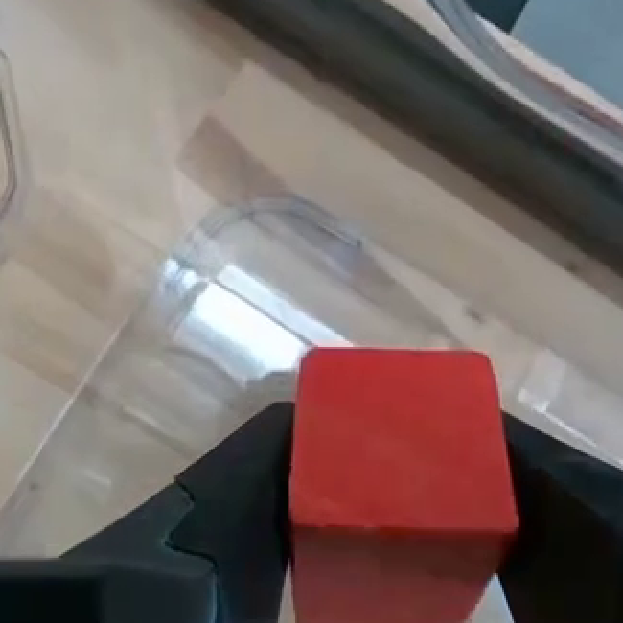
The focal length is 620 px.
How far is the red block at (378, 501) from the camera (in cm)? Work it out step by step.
True size ≈ 3.0 cm
Opposite edges: (288, 501), (516, 501)
Apparent size = 516 - 288 = 228 px
Distance = focal length × true size / apparent size = 620 × 3.0 / 228 = 8.2 cm
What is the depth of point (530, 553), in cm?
8.0
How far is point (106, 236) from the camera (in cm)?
17.5
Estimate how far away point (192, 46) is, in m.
0.185
